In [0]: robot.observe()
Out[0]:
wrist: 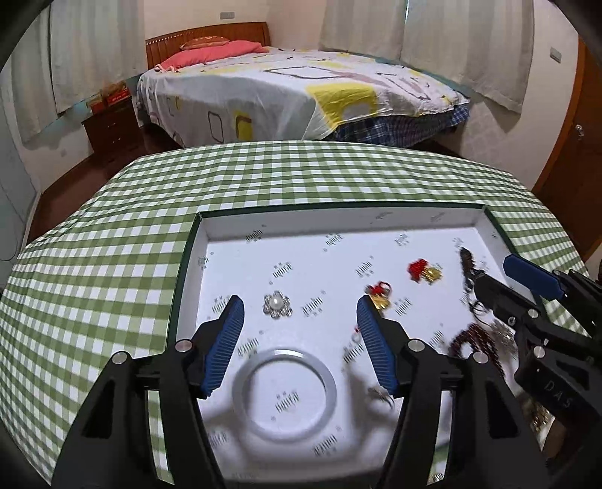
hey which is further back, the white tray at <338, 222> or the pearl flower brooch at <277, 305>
the white tray
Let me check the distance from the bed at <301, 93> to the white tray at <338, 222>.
about 31.1 cm
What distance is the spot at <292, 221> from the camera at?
about 21.5 cm
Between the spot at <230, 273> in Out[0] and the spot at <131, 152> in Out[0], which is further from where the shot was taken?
the spot at <131, 152> in Out[0]
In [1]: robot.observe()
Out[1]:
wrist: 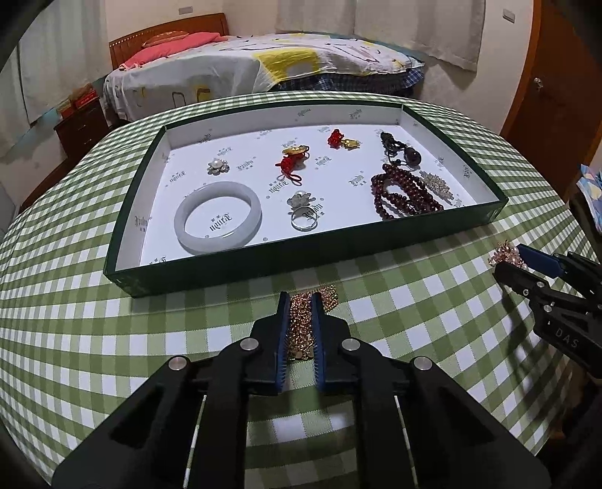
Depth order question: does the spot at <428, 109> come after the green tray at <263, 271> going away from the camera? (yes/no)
yes
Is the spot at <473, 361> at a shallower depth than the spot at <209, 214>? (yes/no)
yes
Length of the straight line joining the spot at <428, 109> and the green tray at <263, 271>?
about 54.3 cm
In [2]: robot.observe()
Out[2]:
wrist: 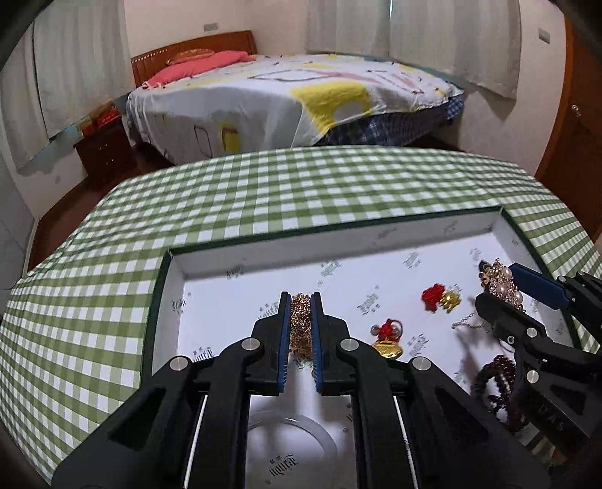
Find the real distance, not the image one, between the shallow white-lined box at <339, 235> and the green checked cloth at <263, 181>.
about 17.3 cm
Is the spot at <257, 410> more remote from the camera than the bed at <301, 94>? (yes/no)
no
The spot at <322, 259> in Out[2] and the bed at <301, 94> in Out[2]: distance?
about 31.7 cm
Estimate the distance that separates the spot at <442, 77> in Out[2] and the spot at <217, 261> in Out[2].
about 165.5 cm
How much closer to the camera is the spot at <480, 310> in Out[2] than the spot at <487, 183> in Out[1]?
6.8 cm
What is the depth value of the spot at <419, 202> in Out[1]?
about 18.0 cm
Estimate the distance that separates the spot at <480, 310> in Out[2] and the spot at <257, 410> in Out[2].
about 15.2 cm
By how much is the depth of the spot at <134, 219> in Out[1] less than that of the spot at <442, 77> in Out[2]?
83.9 cm
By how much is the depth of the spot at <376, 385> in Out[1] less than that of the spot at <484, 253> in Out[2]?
12.6 cm
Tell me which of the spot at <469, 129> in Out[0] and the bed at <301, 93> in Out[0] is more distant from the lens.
the spot at <469, 129> in Out[0]
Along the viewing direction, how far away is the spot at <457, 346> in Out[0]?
about 14.5 cm
